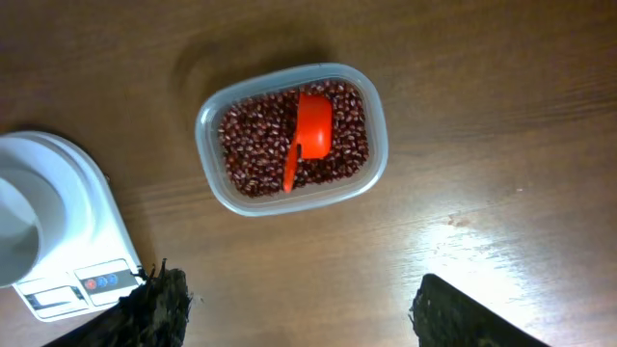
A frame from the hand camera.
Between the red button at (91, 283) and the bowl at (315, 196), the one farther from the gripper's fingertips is the red button.
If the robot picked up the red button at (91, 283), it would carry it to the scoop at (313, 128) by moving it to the right in the frame.
